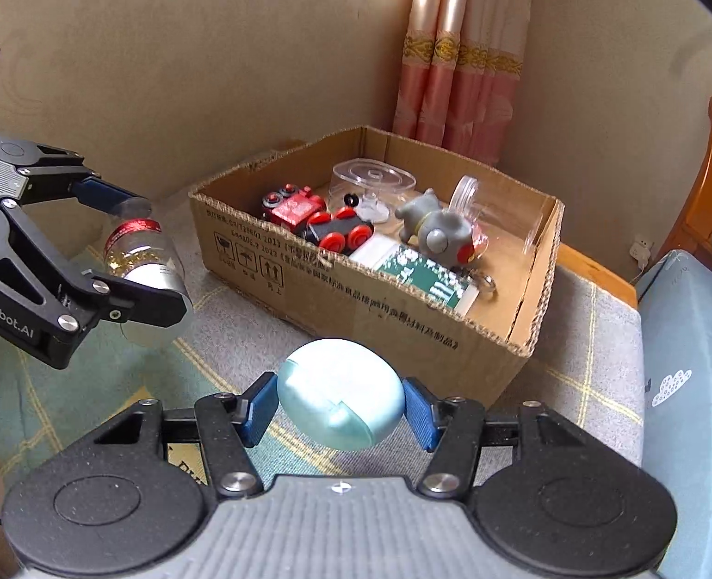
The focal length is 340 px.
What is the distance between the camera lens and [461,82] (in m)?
0.625

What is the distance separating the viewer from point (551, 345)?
26.3cm

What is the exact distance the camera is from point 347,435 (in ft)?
0.394

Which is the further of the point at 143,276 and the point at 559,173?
the point at 559,173

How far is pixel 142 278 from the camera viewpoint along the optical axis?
0.137 metres

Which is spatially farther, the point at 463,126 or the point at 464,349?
the point at 463,126

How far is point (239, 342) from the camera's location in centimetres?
23.6

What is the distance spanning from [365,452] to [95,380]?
0.200 metres

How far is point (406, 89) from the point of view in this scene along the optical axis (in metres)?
0.627

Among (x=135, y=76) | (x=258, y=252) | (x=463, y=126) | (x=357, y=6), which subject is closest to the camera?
(x=258, y=252)

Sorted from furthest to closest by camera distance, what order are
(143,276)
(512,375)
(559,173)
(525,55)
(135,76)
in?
(559,173), (525,55), (135,76), (512,375), (143,276)

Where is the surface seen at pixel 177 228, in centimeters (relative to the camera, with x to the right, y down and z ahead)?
(-18.6, -6.6, 32.5)

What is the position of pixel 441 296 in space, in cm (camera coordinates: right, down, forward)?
(5.3, 0.4, 20.8)

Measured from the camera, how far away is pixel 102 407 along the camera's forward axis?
18.0 cm

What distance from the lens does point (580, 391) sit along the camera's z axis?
0.754ft

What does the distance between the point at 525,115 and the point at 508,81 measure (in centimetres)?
32.5

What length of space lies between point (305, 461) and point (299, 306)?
4.02 inches

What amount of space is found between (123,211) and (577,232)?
1.447 m

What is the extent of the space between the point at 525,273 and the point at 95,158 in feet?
1.522

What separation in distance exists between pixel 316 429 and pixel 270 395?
2.3 cm

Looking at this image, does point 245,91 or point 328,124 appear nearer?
point 245,91

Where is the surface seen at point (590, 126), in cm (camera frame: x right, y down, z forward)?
(84.2, -58.9, 91.9)

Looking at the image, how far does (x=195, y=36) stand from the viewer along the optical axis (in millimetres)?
293
